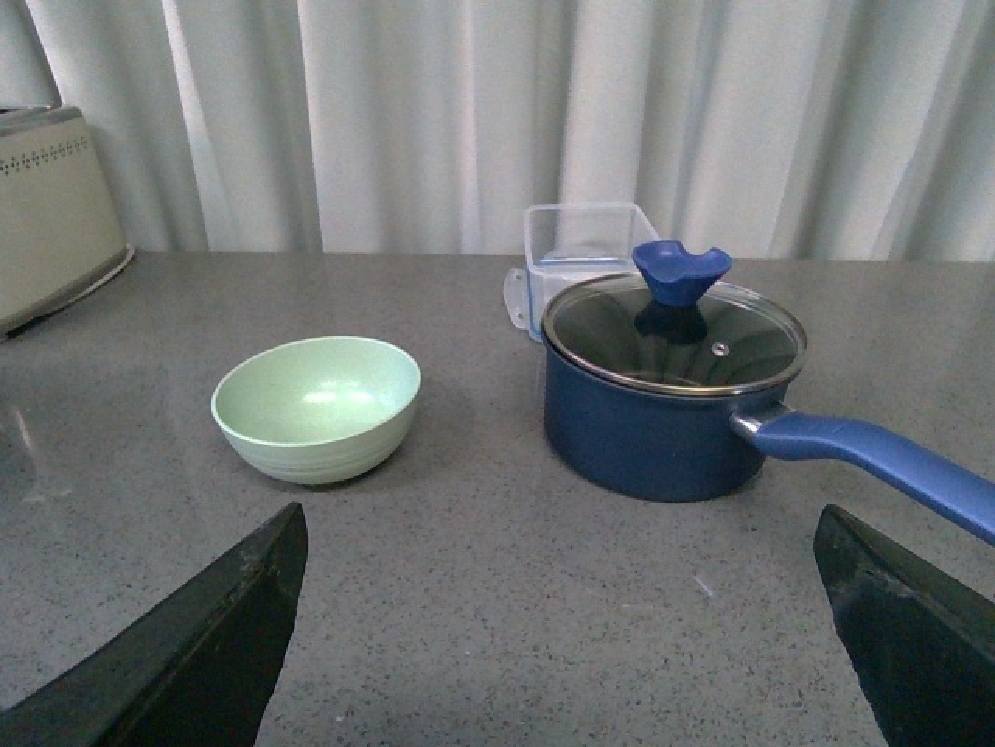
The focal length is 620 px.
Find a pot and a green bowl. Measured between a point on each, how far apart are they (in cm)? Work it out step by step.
Pot: pixel (627, 420), depth: about 36.4 cm
Green bowl: pixel (316, 411), depth: about 46.1 cm
Gap across the image: about 21.1 cm
Depth gap = 46.1 - 36.4 = 9.7 cm
Distance = sqrt(gap across the image^2 + depth gap^2) = sqrt(21.1^2 + 9.7^2) = 23.2 cm
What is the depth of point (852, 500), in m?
0.39
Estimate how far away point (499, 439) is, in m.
0.45
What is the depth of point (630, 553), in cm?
35.5
